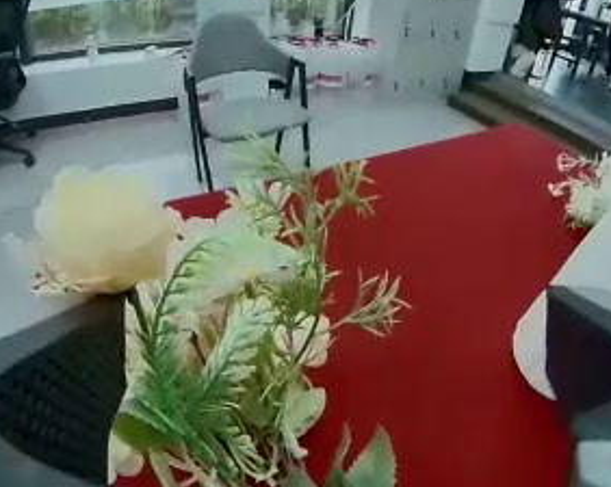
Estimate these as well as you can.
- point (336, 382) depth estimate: 24.7cm
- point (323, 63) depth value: 210.4cm
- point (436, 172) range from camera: 43.7cm
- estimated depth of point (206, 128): 116.0cm
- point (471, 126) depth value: 223.2cm
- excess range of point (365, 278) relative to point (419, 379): 6.6cm
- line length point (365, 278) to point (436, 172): 22.3cm
